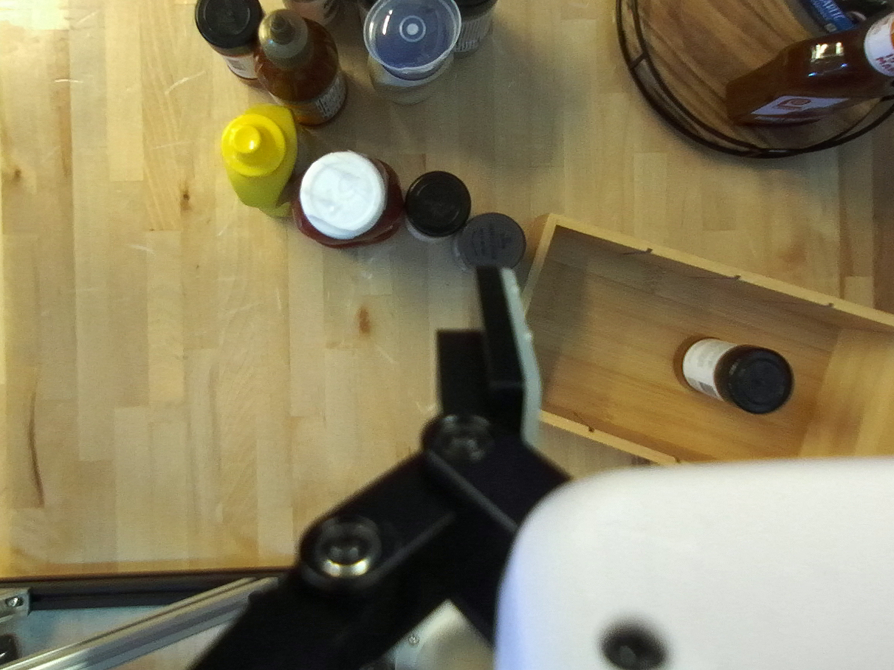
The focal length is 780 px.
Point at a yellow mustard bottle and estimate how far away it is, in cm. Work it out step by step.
Location: (261, 133)
Opposite edges: (252, 206), (264, 105)
Size in pixels = sqrt((264 - 252)^2 + (206 - 105)^2) = 102 px
Actual size ≈ 6.9 cm
Distance = focal length * actual size / size in pixels = 780 * 6.9 / 102 = 52.8 cm
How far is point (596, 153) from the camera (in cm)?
62.8
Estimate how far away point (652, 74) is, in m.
0.601
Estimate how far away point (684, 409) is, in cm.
62.5
